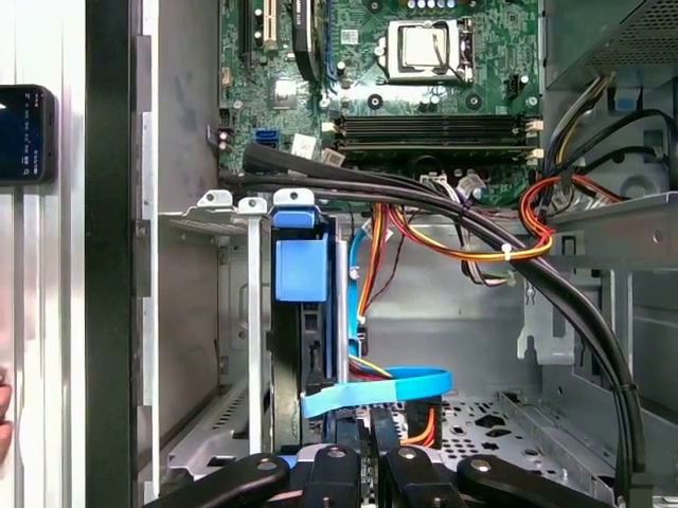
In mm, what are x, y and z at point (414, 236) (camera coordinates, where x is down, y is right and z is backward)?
(-14, 45, -251)

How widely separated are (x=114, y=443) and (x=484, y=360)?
263 millimetres

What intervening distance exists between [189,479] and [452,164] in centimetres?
25.7

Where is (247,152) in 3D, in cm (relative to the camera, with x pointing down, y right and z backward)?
(-6.7, -5.8, -26.2)

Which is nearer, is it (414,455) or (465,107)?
(414,455)

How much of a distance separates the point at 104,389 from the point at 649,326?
12.09 inches

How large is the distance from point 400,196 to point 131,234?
0.494 ft

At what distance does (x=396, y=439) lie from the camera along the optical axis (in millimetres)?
125

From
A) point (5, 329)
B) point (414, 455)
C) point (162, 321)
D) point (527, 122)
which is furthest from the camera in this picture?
point (5, 329)

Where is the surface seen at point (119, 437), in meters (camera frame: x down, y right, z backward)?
(0.070, -0.087, -0.163)

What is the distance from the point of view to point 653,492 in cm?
16.3

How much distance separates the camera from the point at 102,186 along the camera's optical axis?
0.164 metres

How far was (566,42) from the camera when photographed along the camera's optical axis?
0.293 metres

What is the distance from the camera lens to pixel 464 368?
33.0 centimetres

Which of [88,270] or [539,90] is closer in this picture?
[88,270]

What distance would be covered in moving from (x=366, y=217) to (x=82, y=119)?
249 millimetres

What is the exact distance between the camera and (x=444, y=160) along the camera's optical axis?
305 millimetres

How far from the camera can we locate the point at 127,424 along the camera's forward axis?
0.536 feet

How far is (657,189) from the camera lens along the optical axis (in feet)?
1.046

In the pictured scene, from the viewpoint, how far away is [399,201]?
0.255 meters

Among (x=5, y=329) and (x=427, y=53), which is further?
(x=5, y=329)

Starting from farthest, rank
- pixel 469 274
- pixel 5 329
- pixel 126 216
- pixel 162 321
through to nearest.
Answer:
pixel 5 329
pixel 469 274
pixel 162 321
pixel 126 216

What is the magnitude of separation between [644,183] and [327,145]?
0.246m
